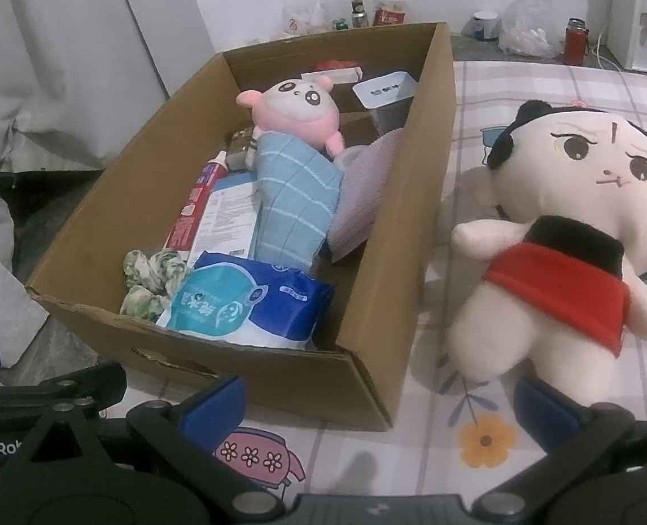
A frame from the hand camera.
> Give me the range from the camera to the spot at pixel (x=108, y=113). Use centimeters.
137.5 centimeters.
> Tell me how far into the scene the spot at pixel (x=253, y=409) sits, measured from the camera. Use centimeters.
30.2 centimeters.
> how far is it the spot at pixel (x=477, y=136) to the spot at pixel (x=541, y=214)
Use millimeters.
Looks like 221 millimeters.
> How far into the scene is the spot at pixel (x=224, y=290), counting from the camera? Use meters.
Close to 0.325 meters.
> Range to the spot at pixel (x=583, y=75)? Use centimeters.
Depth: 44.8 centimeters.
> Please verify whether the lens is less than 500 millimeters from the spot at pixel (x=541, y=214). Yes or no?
yes
